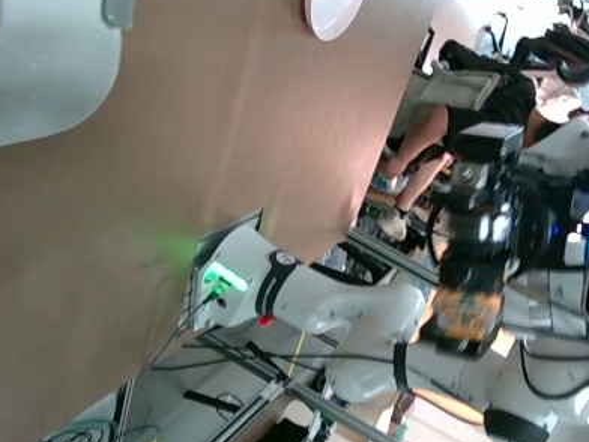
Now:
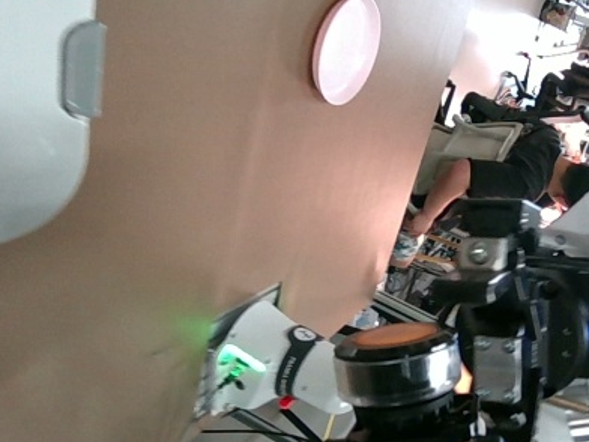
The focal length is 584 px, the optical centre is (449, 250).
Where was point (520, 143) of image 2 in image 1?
[496, 94]
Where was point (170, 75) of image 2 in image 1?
out of view
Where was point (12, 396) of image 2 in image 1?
[21, 290]
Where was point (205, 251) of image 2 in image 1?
[196, 172]
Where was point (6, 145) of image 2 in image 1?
[56, 49]
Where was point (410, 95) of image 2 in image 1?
[394, 36]
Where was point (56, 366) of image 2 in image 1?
[60, 267]
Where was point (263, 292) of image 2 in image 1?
[247, 217]
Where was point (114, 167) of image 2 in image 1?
[121, 83]
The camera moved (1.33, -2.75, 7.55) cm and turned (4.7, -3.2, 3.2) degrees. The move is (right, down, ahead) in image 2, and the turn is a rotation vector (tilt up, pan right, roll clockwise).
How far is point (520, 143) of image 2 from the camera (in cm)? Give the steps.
Same point in image 1: (496, 94)
Lens distortion: small
With the camera's turn undone = (496, 94) rotated by (-4.7, 3.2, -3.2) degrees = (520, 140)
Shift in y = 140 - 143 = -3 px, too small to triangulate
Depth: about 233.8 cm
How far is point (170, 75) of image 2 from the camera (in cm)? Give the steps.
Same point in image 1: out of view, so can't triangulate
Depth: about 65.7 cm
